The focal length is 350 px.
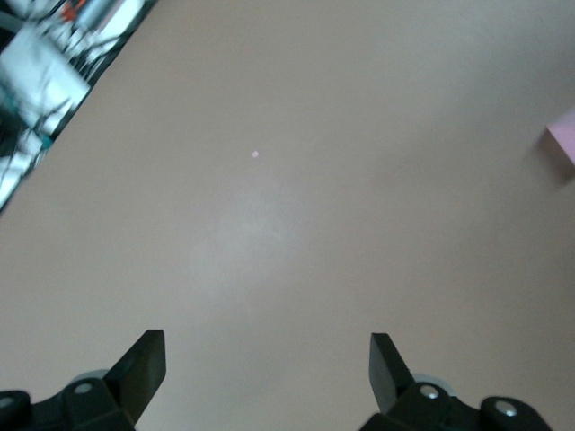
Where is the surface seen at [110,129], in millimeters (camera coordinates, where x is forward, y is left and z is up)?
(543, 282, 141)

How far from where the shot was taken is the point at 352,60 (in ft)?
1.477

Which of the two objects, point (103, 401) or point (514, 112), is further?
point (514, 112)

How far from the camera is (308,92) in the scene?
1.540ft

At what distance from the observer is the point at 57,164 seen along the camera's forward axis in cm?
57.8

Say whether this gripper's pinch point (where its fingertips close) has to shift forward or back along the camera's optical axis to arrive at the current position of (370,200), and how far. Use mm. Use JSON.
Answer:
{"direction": "forward", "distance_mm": 316}

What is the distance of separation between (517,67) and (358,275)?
1.074 ft

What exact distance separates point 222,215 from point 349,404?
360 mm

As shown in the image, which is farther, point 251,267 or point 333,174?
point 251,267

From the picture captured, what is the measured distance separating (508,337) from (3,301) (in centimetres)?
87.4

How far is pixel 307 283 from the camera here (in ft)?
1.718

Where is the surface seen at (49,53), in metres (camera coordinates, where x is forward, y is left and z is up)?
(0.520, 0.362, 0.250)

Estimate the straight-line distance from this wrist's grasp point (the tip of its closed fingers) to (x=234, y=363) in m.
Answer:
0.460

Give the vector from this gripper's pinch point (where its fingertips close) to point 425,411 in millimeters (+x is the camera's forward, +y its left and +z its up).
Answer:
(-68, -48, 9)

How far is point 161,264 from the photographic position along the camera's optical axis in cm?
57.2

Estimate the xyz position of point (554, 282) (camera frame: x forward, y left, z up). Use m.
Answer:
(0.450, -0.345, -0.082)

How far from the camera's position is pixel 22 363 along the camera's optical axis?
0.685m

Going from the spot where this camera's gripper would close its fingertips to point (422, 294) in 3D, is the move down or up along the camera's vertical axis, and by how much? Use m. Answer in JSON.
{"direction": "down", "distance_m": 0.045}

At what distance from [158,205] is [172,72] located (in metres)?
0.201

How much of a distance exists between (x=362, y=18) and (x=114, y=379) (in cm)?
47.1

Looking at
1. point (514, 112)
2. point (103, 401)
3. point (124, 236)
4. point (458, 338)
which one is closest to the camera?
point (103, 401)

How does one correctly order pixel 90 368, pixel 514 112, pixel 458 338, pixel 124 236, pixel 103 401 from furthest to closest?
1. pixel 90 368
2. pixel 124 236
3. pixel 458 338
4. pixel 514 112
5. pixel 103 401

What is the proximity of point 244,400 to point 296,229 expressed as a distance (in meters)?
0.318

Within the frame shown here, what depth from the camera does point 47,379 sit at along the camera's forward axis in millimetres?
680

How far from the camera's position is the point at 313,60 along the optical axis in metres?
0.460

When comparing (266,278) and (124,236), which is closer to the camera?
(266,278)

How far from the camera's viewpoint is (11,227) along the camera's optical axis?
62.4 cm
